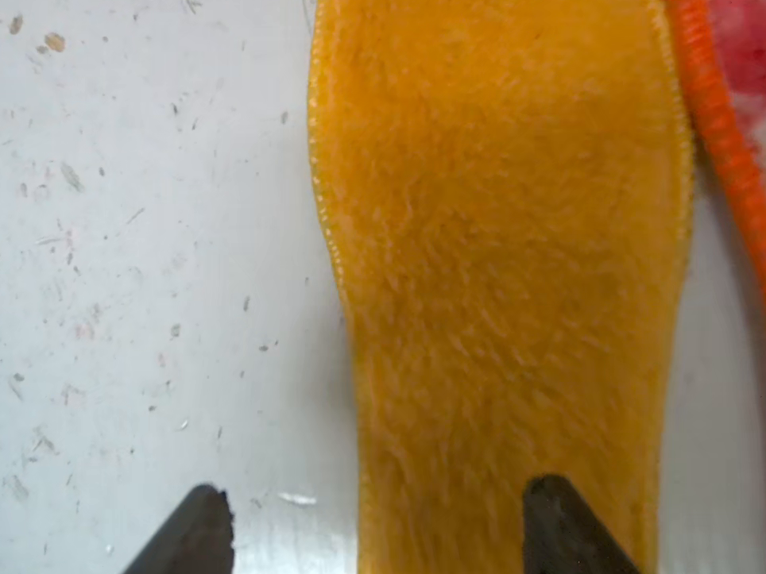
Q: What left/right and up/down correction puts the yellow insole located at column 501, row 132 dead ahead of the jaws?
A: right: 2.7 cm; up: 5.2 cm
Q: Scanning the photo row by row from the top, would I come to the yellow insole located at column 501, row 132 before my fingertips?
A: yes
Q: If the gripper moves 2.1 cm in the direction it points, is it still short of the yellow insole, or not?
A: yes
